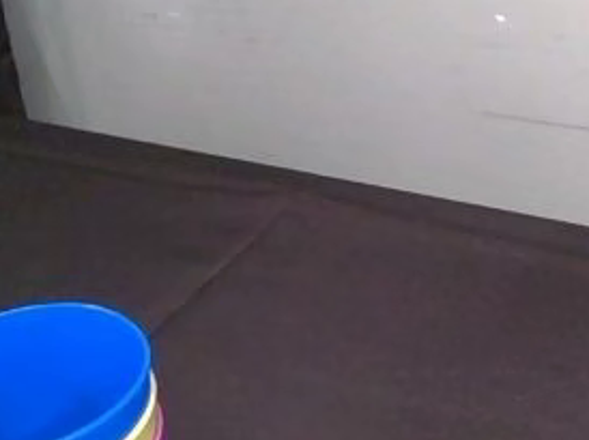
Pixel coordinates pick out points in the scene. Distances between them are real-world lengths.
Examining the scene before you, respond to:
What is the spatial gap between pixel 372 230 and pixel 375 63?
0.354 metres

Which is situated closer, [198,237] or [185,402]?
[185,402]

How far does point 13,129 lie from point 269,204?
24.0 cm

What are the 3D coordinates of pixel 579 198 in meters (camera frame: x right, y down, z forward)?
(0.263, -0.020, 0.757)

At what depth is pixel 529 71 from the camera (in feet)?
2.392

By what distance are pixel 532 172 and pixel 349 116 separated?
0.631 feet

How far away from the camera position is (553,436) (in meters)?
0.334

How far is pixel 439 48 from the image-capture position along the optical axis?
76.6 cm

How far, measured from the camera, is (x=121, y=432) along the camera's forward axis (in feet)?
0.693

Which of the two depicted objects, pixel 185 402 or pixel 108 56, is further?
pixel 108 56

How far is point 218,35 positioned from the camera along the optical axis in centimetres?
89.0

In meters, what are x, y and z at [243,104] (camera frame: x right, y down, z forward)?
(-0.050, -0.122, 0.912)

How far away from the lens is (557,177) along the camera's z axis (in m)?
0.759

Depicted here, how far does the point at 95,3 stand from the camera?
3.133 feet

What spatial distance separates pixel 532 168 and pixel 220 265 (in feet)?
1.326

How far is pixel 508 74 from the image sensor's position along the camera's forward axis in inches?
29.15

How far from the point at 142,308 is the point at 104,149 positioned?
0.210 meters

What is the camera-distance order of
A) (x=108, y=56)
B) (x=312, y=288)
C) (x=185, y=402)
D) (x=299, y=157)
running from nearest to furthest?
1. (x=185, y=402)
2. (x=312, y=288)
3. (x=299, y=157)
4. (x=108, y=56)

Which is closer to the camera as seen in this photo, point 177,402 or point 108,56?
point 177,402

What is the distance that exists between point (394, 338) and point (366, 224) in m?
0.113

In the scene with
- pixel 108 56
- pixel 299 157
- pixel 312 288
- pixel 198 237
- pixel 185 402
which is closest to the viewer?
pixel 185 402

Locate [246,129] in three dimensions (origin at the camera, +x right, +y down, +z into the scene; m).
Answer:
(-0.049, -0.096, 0.927)

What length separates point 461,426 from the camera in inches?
13.52
